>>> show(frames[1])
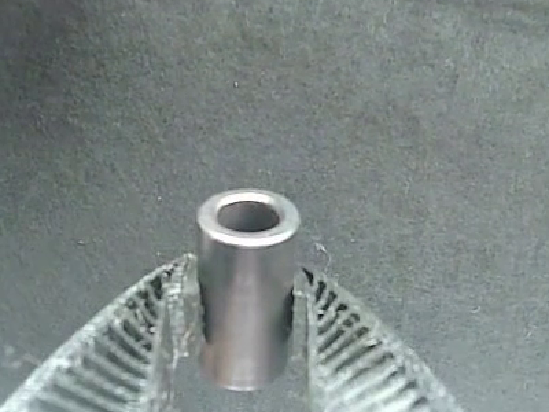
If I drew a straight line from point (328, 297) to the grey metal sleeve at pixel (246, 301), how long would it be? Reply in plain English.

Looks like 0.6 inches.

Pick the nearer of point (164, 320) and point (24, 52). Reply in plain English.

Pretty sure it's point (164, 320).

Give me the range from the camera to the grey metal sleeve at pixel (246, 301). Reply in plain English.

Close to 4.7 inches.

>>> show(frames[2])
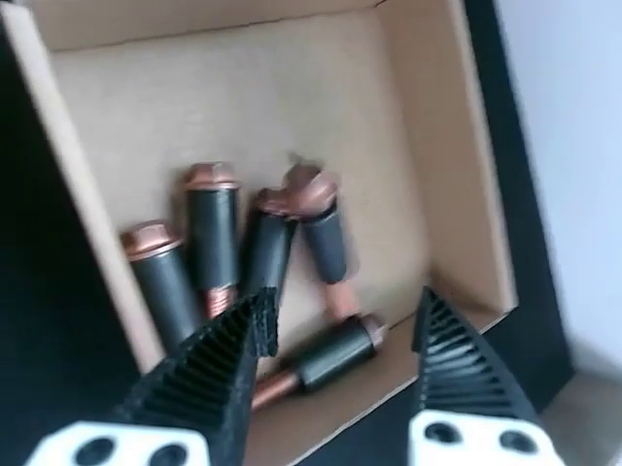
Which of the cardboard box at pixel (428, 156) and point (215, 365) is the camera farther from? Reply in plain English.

The cardboard box at pixel (428, 156) is deeper.

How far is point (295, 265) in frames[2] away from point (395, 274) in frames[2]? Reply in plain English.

2.5 inches or so.

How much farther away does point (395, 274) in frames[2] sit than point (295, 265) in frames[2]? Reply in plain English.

Just about 1.3 inches.

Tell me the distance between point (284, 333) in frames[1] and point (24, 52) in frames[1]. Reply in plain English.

The distance is about 6.6 inches.

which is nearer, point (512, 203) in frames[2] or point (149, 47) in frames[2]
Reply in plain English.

That would be point (149, 47) in frames[2].

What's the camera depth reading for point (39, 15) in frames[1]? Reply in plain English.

The camera is 9.2 inches from point (39, 15) in frames[1].

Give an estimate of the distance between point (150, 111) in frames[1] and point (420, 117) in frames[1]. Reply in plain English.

Roughly 4.1 inches.

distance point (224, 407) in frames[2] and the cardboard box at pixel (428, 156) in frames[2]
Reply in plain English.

It comes to 7.2 inches.

